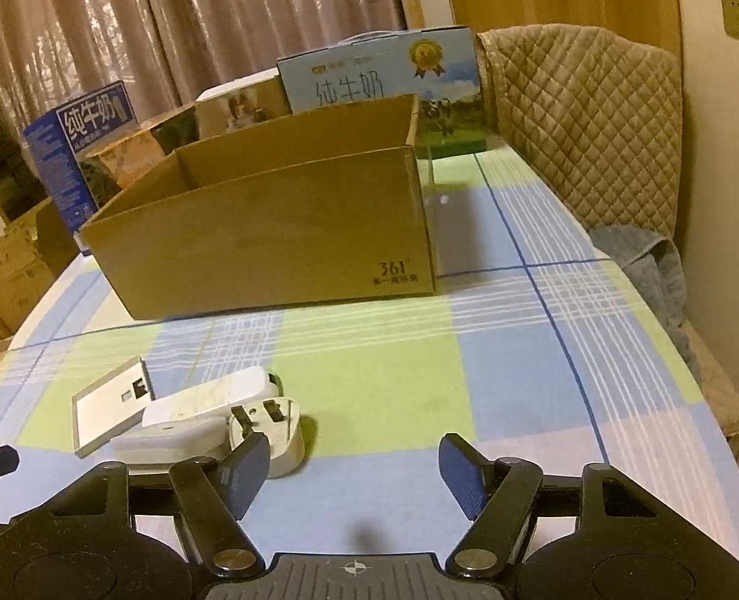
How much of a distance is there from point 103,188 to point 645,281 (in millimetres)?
969

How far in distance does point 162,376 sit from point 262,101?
1.326 ft

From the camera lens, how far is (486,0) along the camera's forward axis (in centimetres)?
55.7

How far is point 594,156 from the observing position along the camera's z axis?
25.62 inches

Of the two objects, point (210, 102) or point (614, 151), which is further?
point (614, 151)

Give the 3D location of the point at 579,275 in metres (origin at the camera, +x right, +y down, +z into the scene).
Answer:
(0.185, -0.025, 0.331)

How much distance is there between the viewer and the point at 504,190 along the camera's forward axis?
479 mm

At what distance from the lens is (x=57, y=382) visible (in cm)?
36.0

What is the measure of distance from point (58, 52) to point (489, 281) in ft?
6.43

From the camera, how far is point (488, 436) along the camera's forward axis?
228 mm

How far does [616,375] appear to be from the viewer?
0.782ft

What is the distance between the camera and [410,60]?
0.50 metres

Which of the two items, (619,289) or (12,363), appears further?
(12,363)

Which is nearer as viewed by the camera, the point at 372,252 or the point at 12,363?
the point at 372,252

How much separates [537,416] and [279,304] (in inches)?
9.61

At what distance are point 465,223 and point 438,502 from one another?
1.009ft

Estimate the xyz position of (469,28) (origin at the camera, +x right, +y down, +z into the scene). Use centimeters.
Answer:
(14.2, -38.6, 47.5)

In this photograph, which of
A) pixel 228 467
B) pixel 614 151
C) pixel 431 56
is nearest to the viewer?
pixel 228 467

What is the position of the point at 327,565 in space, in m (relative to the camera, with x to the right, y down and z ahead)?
(-0.006, 0.040, 0.052)

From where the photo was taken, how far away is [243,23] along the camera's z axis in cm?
125.7

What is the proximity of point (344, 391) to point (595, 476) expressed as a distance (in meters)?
0.22

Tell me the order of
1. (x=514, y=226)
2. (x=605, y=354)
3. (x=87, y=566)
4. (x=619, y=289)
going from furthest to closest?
(x=514, y=226), (x=619, y=289), (x=605, y=354), (x=87, y=566)

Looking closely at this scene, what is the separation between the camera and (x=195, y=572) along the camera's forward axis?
0.05m
